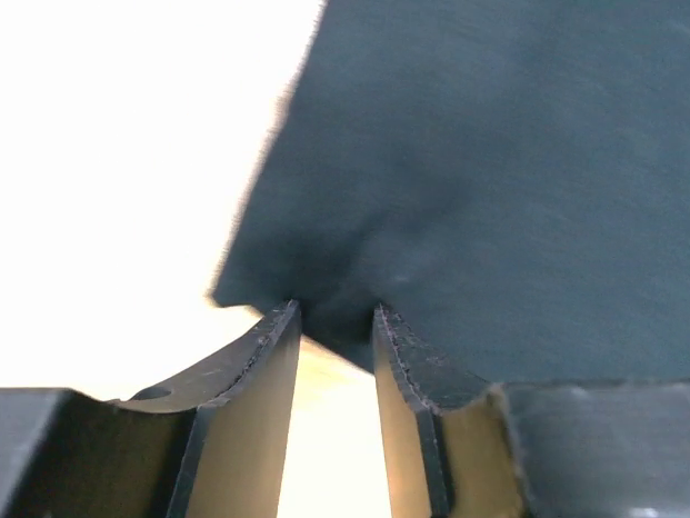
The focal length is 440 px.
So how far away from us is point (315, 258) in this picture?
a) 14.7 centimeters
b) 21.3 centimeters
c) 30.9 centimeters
a

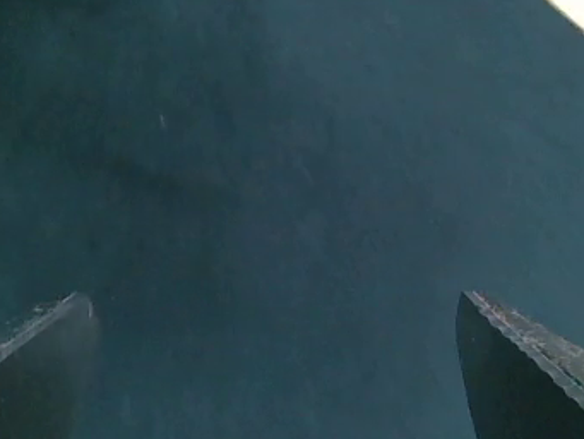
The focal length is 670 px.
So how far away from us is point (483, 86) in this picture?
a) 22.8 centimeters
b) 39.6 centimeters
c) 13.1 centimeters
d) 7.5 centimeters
a

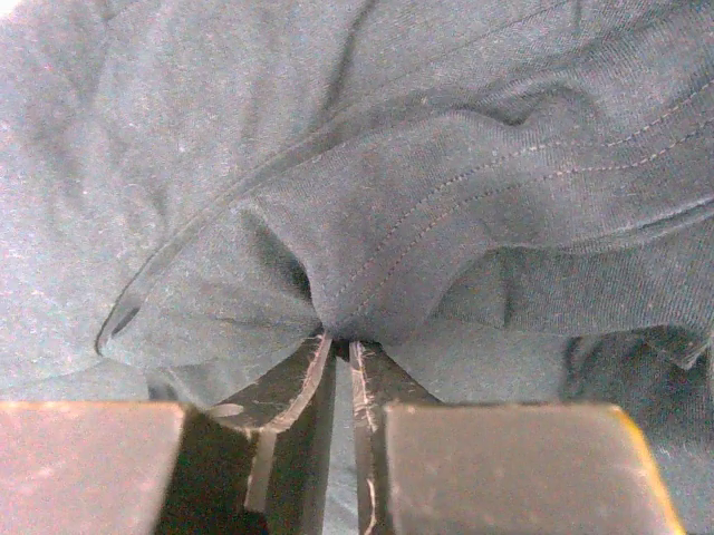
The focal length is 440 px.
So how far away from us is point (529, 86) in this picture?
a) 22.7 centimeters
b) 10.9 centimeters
b

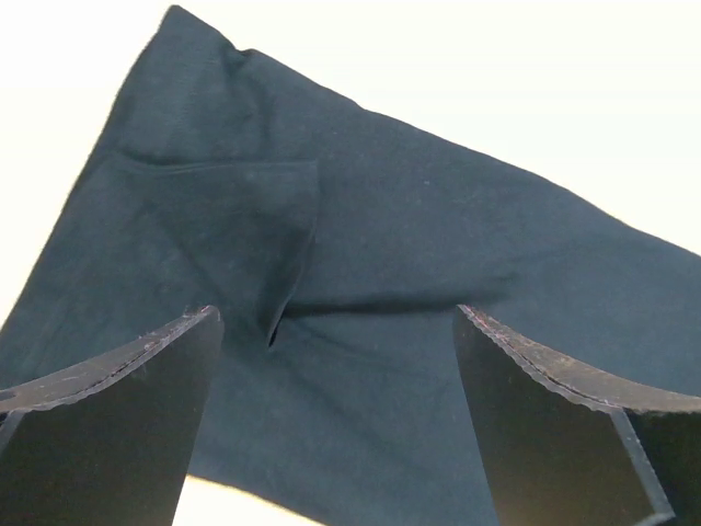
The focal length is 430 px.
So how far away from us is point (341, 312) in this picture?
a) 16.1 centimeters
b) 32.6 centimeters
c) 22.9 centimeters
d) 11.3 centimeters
c

